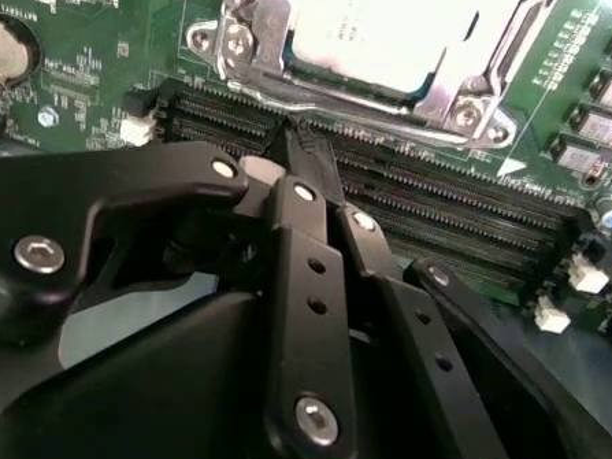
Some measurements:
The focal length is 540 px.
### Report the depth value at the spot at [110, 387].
6.5 cm.

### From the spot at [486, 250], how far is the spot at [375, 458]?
13.0 cm.

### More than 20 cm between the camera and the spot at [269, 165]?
No.

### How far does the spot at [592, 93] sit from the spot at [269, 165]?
9.2 cm.

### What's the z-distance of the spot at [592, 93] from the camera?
15.3 cm.

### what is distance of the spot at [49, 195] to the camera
8.0 cm.

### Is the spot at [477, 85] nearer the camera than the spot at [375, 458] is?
No.

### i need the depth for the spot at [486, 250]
19.3 cm.

